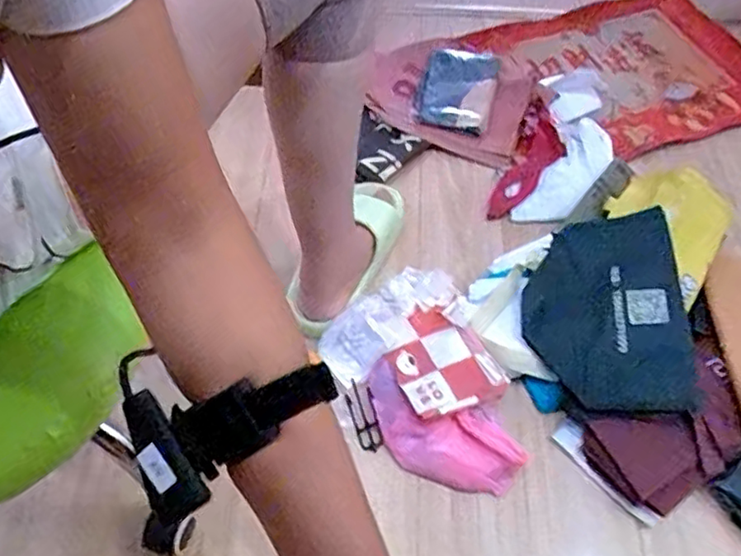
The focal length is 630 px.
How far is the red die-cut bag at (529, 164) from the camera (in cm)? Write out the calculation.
Edges: (547, 112), (489, 220)
Physical size ≈ 20.0 cm
Size in the image = √((547 − 489)² + (220 − 112)²) = 123 px
Distance = focal length × physical size ÷ size in the image = 630 × 20.0 ÷ 123 = 102.4 cm
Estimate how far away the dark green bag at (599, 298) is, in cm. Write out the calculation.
Edges: (646, 208), (646, 415)
Physical size ≈ 25.8 cm
Size in the image = 415 − 208 = 207 px
Distance = focal length × physical size ÷ size in the image = 630 × 25.8 ÷ 207 = 78.5 cm
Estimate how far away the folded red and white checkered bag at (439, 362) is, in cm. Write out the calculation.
Edges: (416, 307), (488, 401)
Physical size ≈ 14.7 cm
Size in the image = √((488 − 416)² + (401 − 307)²) = 118 px
Distance = focal length × physical size ÷ size in the image = 630 × 14.7 ÷ 118 = 78.5 cm
